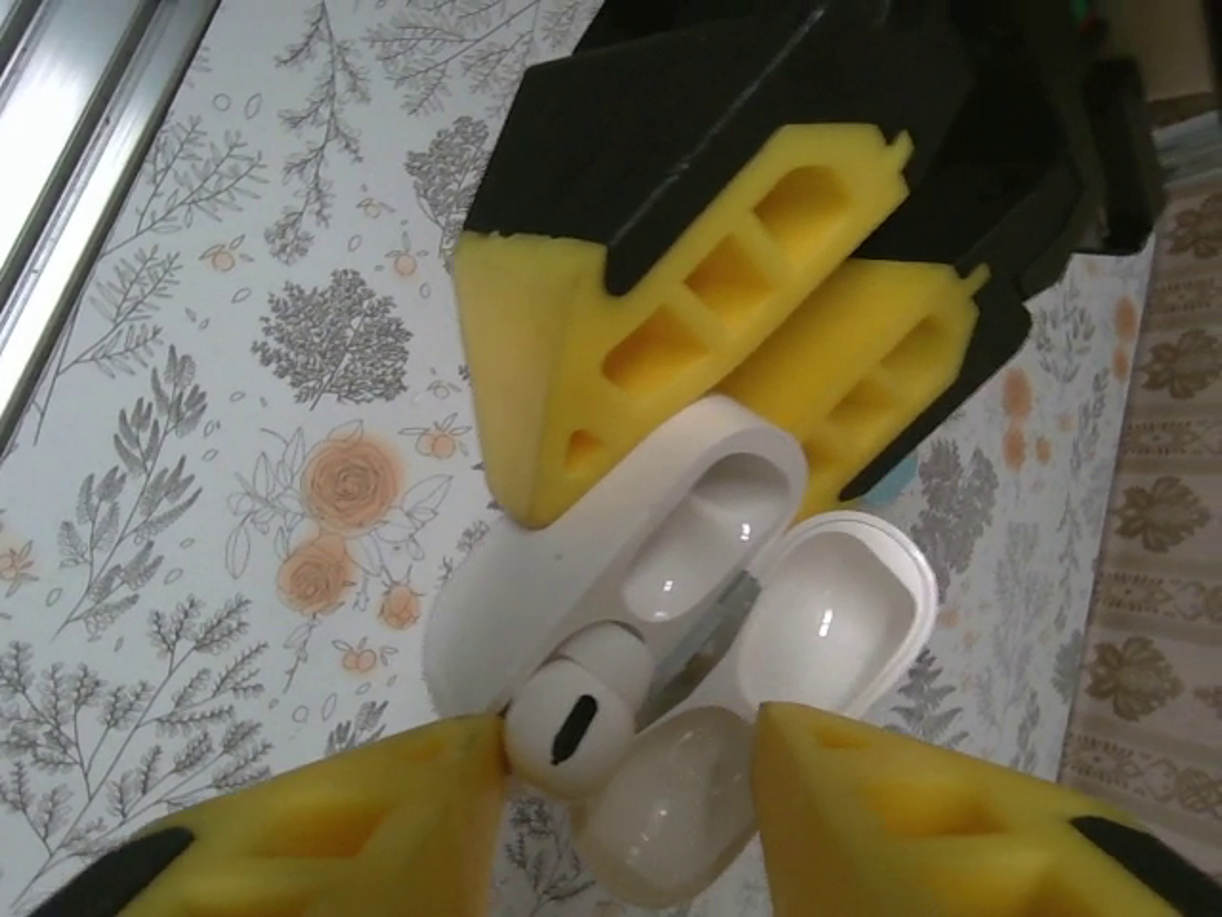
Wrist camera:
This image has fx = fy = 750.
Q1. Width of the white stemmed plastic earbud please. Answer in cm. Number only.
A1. 1.5

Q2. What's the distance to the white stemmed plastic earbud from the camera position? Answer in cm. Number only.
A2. 8.6

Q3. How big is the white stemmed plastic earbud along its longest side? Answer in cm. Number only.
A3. 2.1

